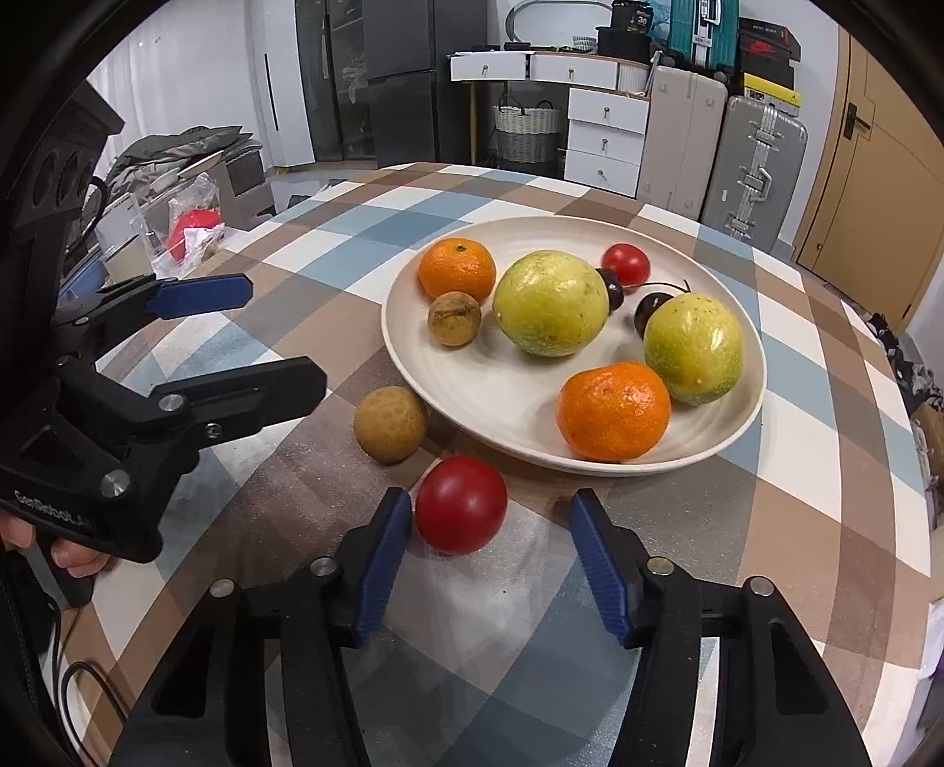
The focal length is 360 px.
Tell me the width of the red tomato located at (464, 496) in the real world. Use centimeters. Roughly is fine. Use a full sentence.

The red tomato located at (464, 496) is approximately 3 cm in width.

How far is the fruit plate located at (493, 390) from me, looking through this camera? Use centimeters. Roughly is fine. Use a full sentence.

From where the picture was taken, the fruit plate located at (493, 390) is about 18 cm away.

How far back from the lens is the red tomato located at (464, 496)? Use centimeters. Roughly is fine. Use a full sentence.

The range from the camera to the red tomato located at (464, 496) is 11 cm.

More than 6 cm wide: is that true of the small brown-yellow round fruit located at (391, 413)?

nope

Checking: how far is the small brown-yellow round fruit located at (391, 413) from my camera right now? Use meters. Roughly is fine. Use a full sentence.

The small brown-yellow round fruit located at (391, 413) sits 0.14 m from the camera.

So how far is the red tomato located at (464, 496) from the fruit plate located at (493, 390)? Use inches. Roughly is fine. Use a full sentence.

The segment joining the red tomato located at (464, 496) and the fruit plate located at (493, 390) has a length of 3 in.

